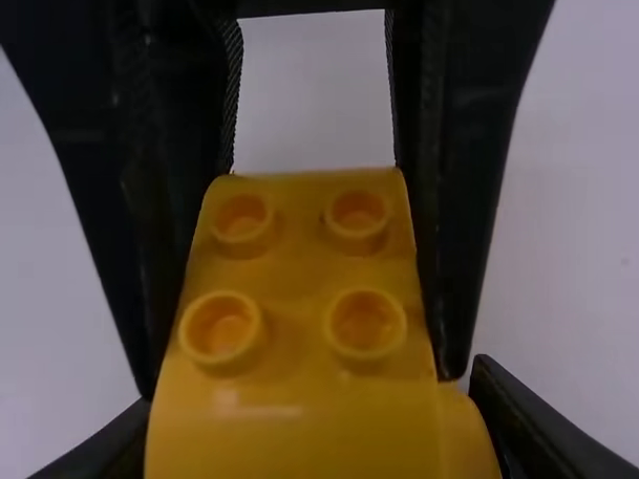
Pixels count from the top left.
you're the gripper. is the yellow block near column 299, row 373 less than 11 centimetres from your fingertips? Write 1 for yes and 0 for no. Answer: 1
